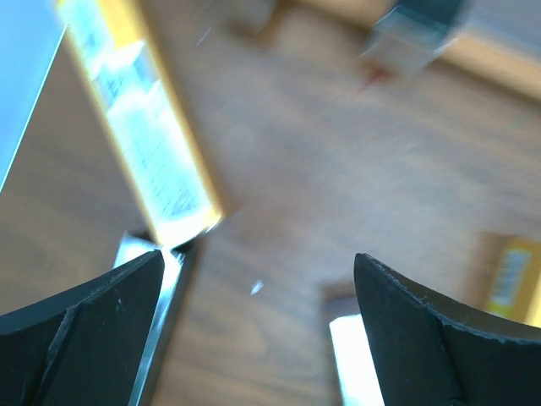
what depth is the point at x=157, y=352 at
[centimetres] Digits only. 27.0
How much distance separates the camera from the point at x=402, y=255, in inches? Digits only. 10.7
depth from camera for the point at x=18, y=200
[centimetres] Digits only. 26.7
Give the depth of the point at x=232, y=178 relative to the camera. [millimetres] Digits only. 266
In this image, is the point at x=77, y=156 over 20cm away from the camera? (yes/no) yes
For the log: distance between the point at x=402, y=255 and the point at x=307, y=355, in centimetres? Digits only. 11.7
